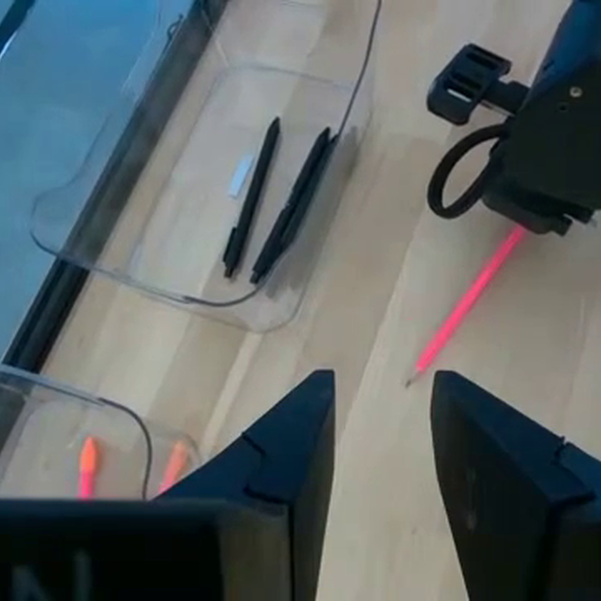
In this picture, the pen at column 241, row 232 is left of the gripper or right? left
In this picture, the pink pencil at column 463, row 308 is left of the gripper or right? right
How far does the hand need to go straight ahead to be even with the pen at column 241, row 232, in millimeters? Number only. 333
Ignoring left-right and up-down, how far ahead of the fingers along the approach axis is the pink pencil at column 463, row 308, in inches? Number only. 11.1
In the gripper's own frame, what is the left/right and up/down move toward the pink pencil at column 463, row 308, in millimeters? 82 to the right, 83 down
